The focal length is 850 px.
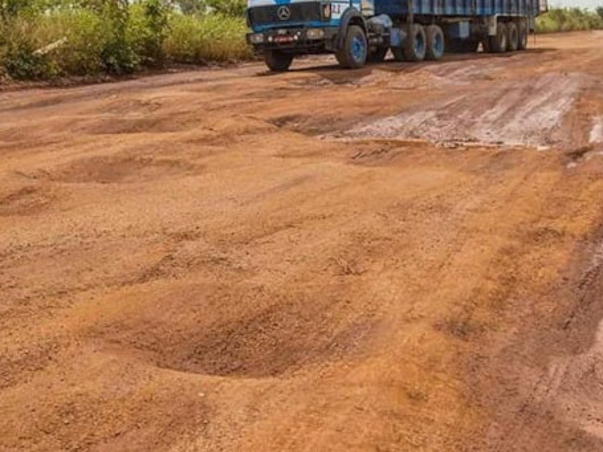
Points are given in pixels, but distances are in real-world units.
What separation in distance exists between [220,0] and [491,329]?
26.9 metres

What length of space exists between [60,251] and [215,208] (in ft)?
4.28

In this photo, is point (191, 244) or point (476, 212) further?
point (476, 212)

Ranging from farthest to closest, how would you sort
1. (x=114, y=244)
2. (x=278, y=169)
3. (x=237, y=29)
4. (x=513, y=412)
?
(x=237, y=29) → (x=278, y=169) → (x=114, y=244) → (x=513, y=412)

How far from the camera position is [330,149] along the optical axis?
864cm

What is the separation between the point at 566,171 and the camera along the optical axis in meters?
7.70

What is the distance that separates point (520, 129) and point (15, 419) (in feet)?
26.2

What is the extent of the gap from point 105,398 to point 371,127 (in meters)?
7.15

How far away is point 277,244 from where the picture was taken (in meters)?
5.30

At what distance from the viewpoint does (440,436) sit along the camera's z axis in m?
3.14

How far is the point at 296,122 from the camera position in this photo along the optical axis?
10.4 m

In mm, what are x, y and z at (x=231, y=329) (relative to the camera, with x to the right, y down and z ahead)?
(-327, 484, 4017)

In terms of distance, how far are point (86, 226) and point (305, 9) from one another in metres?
13.1

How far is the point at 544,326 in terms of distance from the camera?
425 centimetres

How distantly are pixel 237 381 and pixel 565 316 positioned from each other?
1.89 meters

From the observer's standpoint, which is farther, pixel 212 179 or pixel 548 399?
pixel 212 179

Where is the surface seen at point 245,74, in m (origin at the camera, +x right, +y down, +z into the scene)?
(-1.21, -3.30, 18.49)

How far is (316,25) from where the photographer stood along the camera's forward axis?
17678 millimetres

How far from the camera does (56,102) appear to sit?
13.0 meters

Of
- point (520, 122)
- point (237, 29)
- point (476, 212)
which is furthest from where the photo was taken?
point (237, 29)

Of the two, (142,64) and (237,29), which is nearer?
(142,64)

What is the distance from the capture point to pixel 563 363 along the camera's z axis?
3856 millimetres

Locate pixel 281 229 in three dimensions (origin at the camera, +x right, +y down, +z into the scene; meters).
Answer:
(-0.13, 0.02, 5.59)
